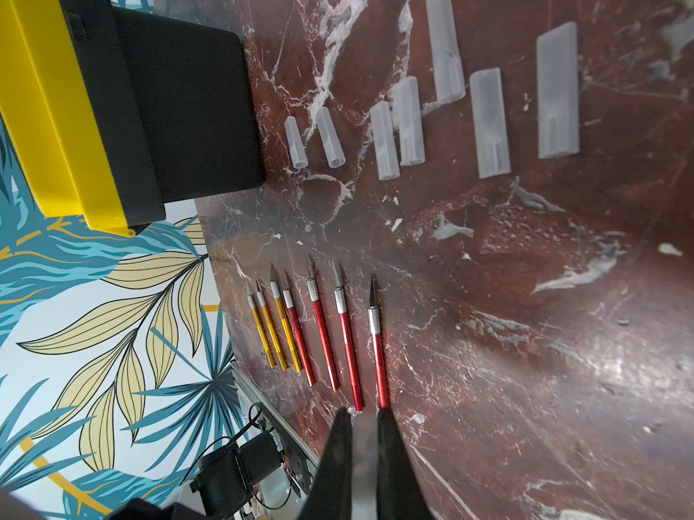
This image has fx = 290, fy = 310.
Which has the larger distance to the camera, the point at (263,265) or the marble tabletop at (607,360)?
point at (263,265)
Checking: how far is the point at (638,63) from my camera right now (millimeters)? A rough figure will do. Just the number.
87
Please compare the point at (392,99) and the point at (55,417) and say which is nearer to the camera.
point at (392,99)
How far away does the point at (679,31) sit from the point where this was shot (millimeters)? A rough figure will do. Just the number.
79
